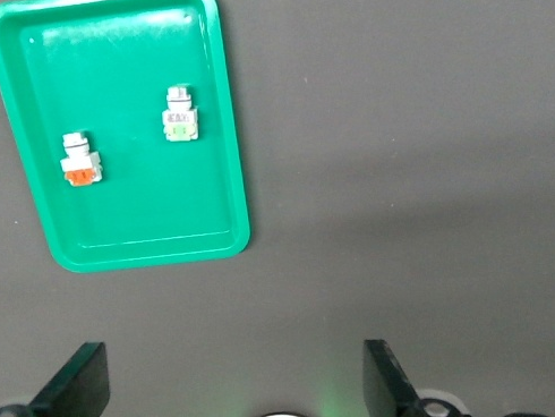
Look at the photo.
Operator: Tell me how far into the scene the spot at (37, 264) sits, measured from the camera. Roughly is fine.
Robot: Maybe 60 centimetres.
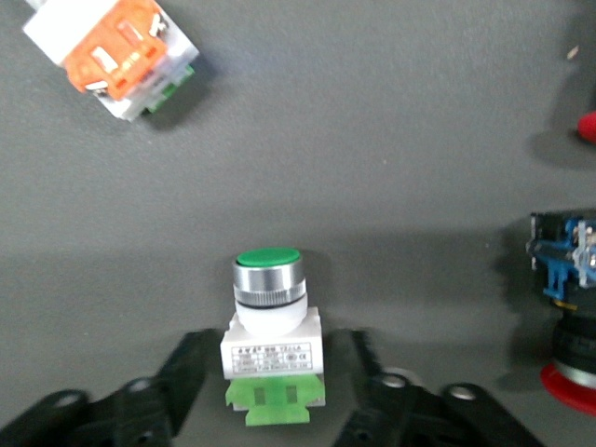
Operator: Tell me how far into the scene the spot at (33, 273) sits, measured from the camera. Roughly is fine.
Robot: Maybe 15 centimetres.
